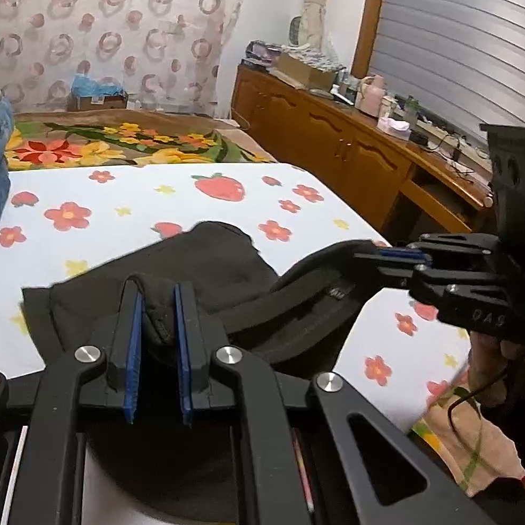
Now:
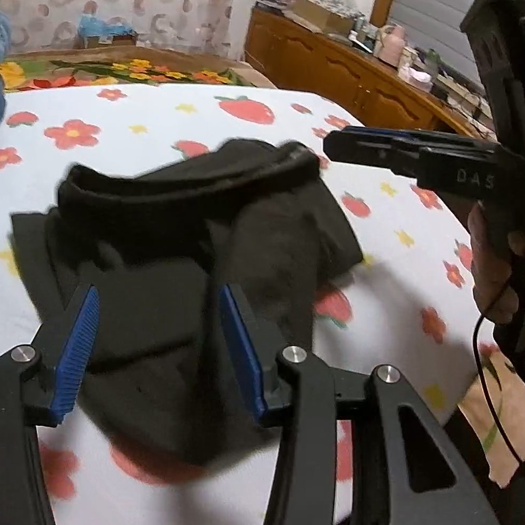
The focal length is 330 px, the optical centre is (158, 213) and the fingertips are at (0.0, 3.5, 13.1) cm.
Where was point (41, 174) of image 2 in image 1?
[43, 252]
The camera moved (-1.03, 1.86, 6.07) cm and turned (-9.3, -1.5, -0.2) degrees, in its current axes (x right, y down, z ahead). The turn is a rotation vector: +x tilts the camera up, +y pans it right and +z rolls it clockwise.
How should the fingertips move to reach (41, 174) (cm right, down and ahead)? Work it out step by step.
In image 1: (43, 252)
Lens distortion: too large to triangulate
Depth ≈ 24.9 cm
Right of the camera ≈ -9.3 cm
Down from the camera ≈ -3.1 cm
From the fingertips = (right, down, depth) - fingertips = (-9.3, -3.1, 24.9) - (0.0, 3.5, 13.1) = (-9.3, -6.6, 11.8) cm
Between the fingers? no
